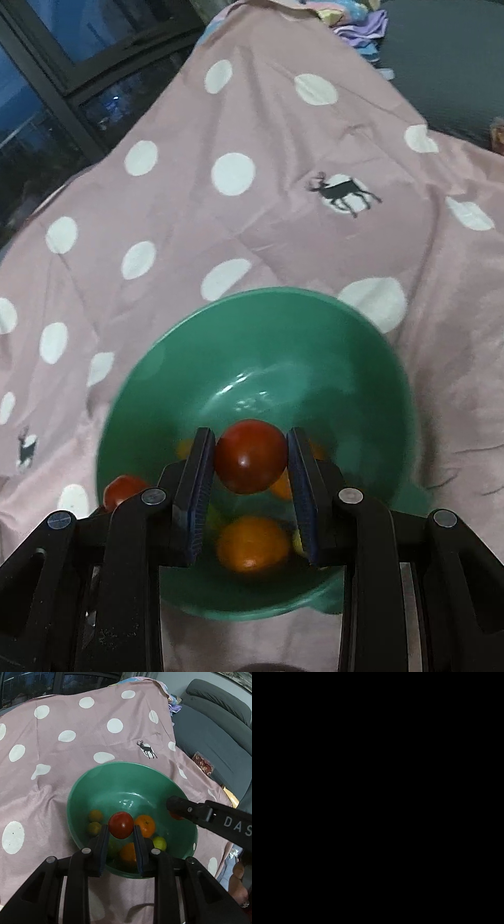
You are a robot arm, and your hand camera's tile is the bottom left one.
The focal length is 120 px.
The distance from the camera to the green bowl at (102, 780) comes out to 224 mm.
In the depth comparison of the lime at (159, 842) and the snack packet at (203, 764), the closer one is the lime.
In the depth comparison of the red tomato at (121, 824) and pixel (40, 867), the closer one is pixel (40, 867).
The camera is separated from pixel (128, 696) by 398 mm.
